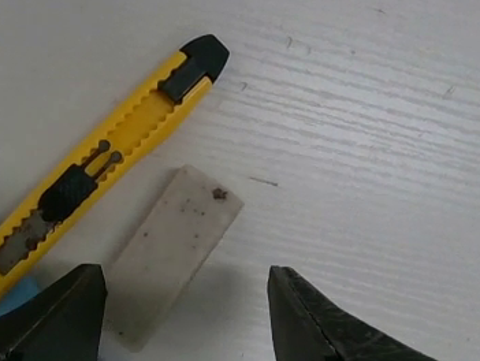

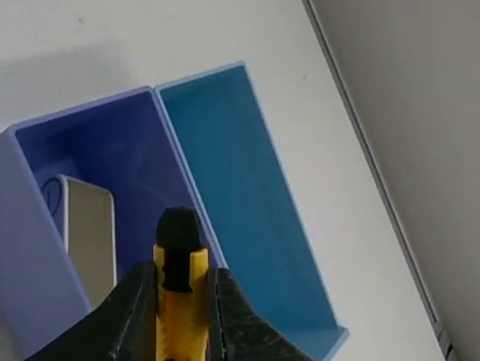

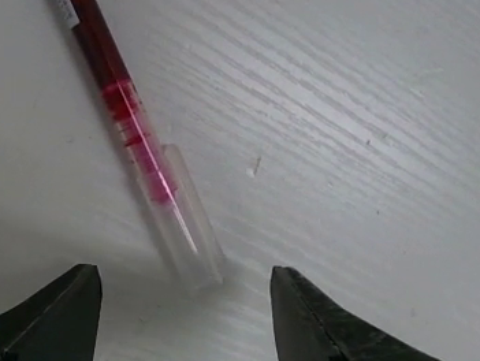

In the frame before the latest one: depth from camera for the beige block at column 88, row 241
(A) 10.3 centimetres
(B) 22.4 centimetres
B
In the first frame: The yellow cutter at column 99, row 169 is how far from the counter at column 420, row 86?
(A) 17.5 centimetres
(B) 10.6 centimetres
B
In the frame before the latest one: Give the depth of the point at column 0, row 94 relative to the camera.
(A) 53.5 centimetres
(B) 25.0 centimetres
B
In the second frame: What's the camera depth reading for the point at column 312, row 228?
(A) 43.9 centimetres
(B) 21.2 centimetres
A
